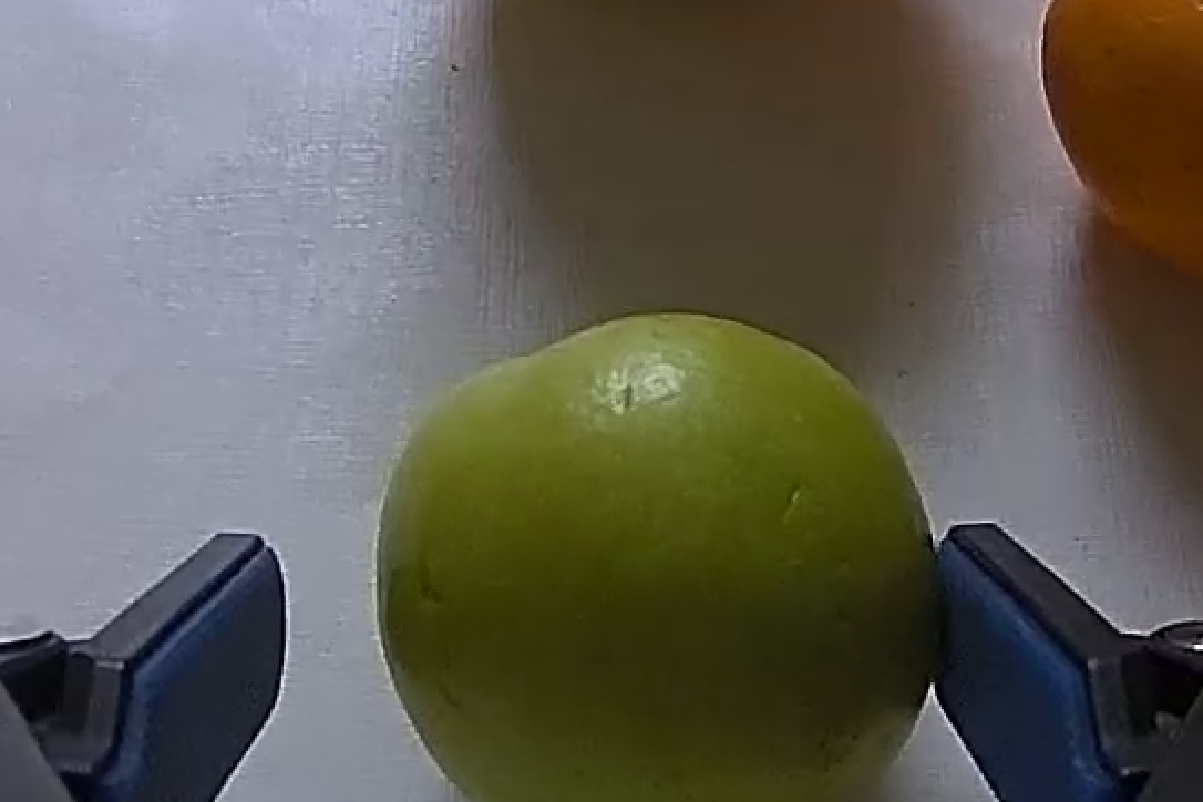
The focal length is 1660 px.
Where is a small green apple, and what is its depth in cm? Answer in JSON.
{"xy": [654, 585], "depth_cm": 12.6}
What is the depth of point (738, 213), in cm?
20.9
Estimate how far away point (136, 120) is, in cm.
22.4
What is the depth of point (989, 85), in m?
0.219
